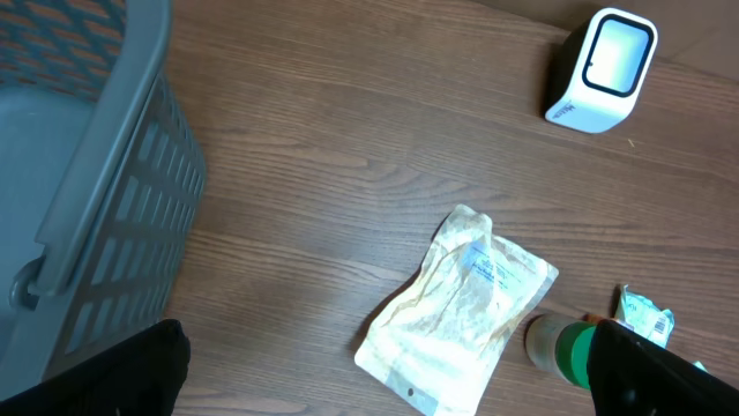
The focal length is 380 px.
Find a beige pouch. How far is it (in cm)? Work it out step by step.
Position in the image: (457, 306)
Edges: (412, 284), (503, 349)
Apparent span = sqrt((503 - 412)**2 + (349 - 284)**2) = 112 px
True span ~ 12.2 cm
Depth = focal length * true span / apparent span = 380 * 12.2 / 112 = 41.4 cm
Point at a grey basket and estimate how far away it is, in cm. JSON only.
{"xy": [80, 173], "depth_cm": 15.4}
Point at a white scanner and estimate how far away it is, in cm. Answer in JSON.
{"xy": [602, 69], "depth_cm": 44.0}
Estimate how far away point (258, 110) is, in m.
0.45
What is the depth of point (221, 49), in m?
0.45
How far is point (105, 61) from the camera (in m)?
0.30
